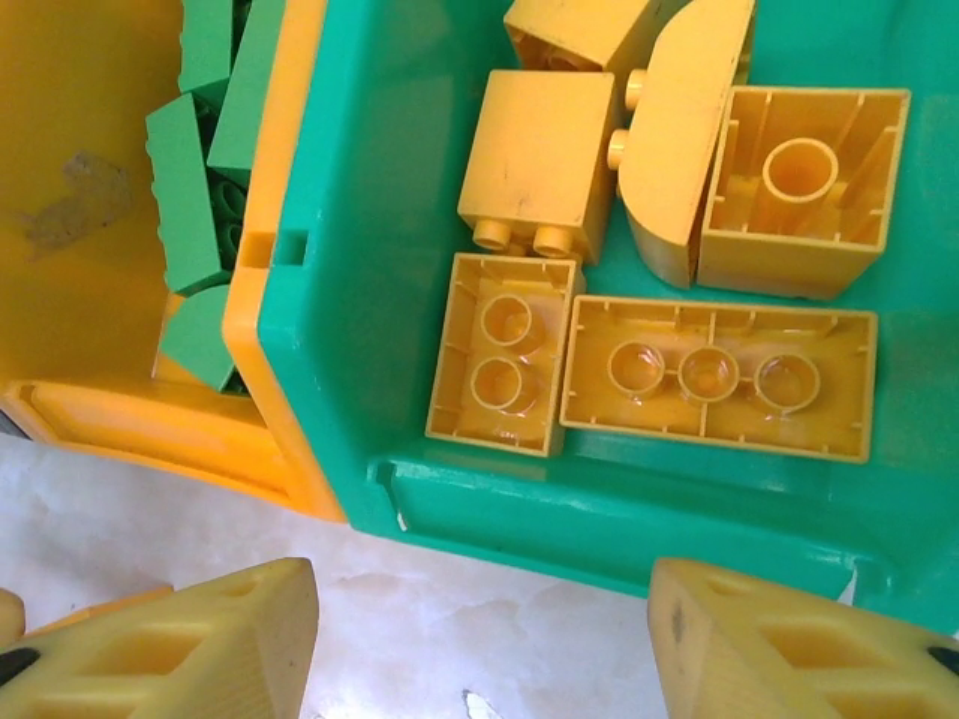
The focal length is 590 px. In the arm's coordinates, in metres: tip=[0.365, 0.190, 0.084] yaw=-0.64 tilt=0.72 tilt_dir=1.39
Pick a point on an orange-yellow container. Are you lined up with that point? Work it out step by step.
Orange-yellow container: pixel (81, 250)
Where the gripper would land if it went straight down: (542, 558)
Offset right in the image: about -0.146 m
Offset up in the image: about 0.089 m
Image right, in the arm's axes = (cos(yaw), sin(yaw)) = (cos(-0.64), sin(-0.64)) = (0.802, -0.597)
Image up, in the arm's axes = (-sin(yaw), cos(yaw)) = (0.597, 0.802)
Move = offset right * image right + offset up * image up = -0.146 * (0.802, -0.597) + 0.089 * (0.597, 0.802) = (-0.064, 0.159) m
Goal = tip + move = (0.365, 0.190) + (-0.064, 0.159) = (0.301, 0.349) m
Length of the move = sqrt((-0.064)^2 + 0.159^2) = 0.171 m
Lined up (within 0.02 m)? 0.171 >= 0.02, so no
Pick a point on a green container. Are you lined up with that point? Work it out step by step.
Green container: pixel (370, 228)
Where the gripper would land if it went straight down: (542, 558)
Offset right in the image: about -0.025 m
Offset up in the image: about 0.066 m
Image right, in the arm's axes = (cos(yaw), sin(yaw)) = (cos(-0.64), sin(-0.64)) = (0.802, -0.597)
Image up, in the arm's axes = (-sin(yaw), cos(yaw)) = (0.597, 0.802)
Move = offset right * image right + offset up * image up = -0.025 * (0.802, -0.597) + 0.066 * (0.597, 0.802) = (0.019, 0.068) m
Goal = tip + move = (0.365, 0.190) + (0.019, 0.068) = (0.384, 0.258) m
Length of the move = sqrt(0.019^2 + 0.068^2) = 0.071 m
Lined up (within 0.02 m)? 0.071 >= 0.02, so no
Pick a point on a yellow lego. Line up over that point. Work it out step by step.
Yellow lego: pixel (537, 186)
Where the gripper would land if it went straight down: (542, 558)
Offset right in the image: about 0.000 m
Offset up in the image: about 0.085 m
Image right, in the arm's axes = (cos(yaw), sin(yaw)) = (cos(-0.64), sin(-0.64)) = (0.802, -0.597)
Image up, in the arm's axes = (-sin(yaw), cos(yaw)) = (0.597, 0.802)
Move = offset right * image right + offset up * image up = 0.000 * (0.802, -0.597) + 0.085 * (0.597, 0.802) = (0.051, 0.068) m
Goal = tip + move = (0.365, 0.190) + (0.051, 0.068) = (0.416, 0.258) m
Length of the move = sqrt(0.051^2 + 0.068^2) = 0.085 m
Lined up to begin with (within 0.02 m)? 0.085 >= 0.02, so no
